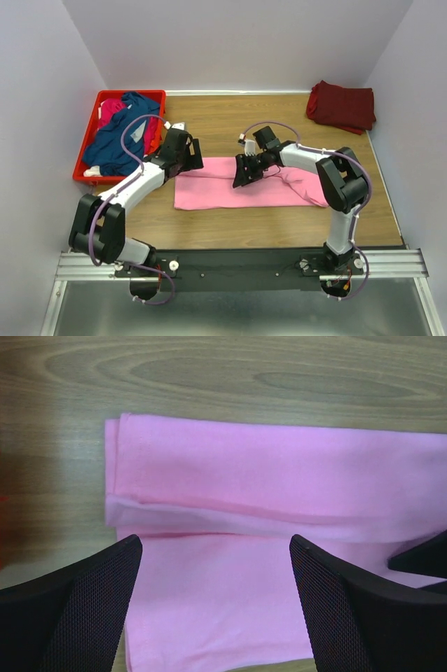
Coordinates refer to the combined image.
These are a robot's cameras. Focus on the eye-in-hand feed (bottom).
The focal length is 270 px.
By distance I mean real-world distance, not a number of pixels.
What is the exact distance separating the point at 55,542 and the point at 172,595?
0.10 m

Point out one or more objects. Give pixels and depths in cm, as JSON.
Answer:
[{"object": "cloth", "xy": [279, 469], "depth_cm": 23.3}]

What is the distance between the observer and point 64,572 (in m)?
0.09

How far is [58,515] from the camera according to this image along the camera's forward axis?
20.4cm

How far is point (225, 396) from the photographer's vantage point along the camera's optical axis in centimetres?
21.7

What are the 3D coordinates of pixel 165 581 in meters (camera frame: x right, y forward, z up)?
(-0.049, 0.225, -0.061)

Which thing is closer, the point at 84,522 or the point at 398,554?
the point at 84,522

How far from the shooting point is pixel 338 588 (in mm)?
87

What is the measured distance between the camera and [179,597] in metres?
0.23

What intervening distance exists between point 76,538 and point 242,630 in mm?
161

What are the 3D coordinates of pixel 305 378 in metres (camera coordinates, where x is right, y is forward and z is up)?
(0.068, 0.229, 0.108)

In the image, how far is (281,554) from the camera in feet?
0.81

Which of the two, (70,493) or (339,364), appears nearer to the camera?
(70,493)

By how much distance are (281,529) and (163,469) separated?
0.11m

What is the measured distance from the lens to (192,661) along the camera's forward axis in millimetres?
239

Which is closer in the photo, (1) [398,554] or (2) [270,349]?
(2) [270,349]

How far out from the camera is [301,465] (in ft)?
0.78

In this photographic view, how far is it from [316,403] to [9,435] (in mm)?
238
